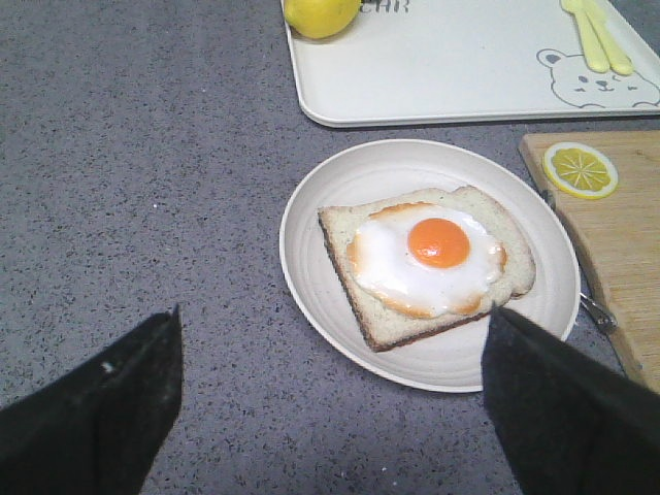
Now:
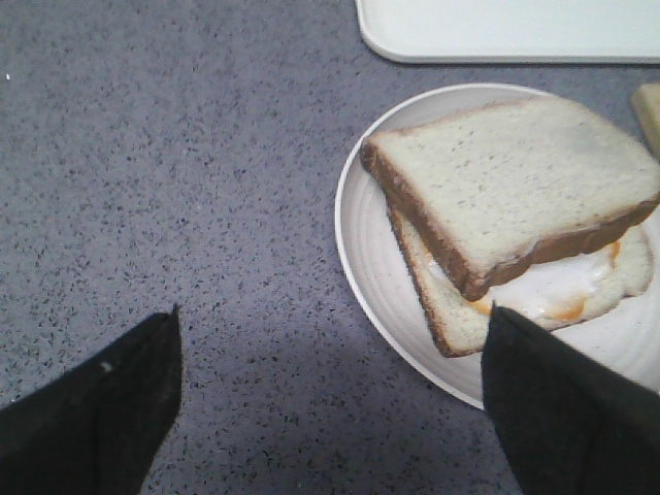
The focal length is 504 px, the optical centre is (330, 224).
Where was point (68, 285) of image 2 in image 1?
[57, 317]
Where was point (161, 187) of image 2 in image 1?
[135, 235]
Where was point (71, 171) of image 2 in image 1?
[59, 226]
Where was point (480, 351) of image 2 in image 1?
[401, 345]
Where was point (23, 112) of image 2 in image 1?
[17, 182]
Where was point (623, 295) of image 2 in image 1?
[512, 293]
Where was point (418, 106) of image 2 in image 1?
[345, 159]
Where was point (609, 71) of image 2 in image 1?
[501, 126]
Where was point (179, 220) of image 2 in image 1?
[151, 260]
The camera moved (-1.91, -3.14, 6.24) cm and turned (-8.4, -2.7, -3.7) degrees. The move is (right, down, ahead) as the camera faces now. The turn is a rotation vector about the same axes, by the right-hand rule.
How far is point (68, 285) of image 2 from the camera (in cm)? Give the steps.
Same point in image 1: (57, 317)
Lens distortion: small
With the camera's turn undone = (57, 317) rotated by (8.4, 2.7, 3.7) degrees = (88, 225)
Parallax in y = 225 − 285 = -60 px
Pixels from centre = 225 − 224 = 1 px
Depth = (focal length × move down − pixels from centre × move ahead) ÷ parallax = (504 × (-3.14) − 1 × 6.24) ÷ (-60) = (-1582.56 − 6.24) ÷ (-60) = -1588.8 ÷ (-60) = 26.5 cm
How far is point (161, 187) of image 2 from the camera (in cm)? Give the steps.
Same point in image 1: (135, 235)
Lens distortion: small
With the camera's turn undone = (135, 235) rotated by (8.4, 2.7, 3.7) degrees = (162, 149)
Parallax in y = 149 − 187 = -38 px
Pixels from centre = 149 − 224 = -75 px
Depth = (focal length × move down − pixels from centre × move ahead) ÷ parallax = (504 × (-3.14) − (-75) × 6.24) ÷ (-38) = (-1582.56 − (-468)) ÷ (-38) = -1114.56 ÷ (-38) = 29.3 cm
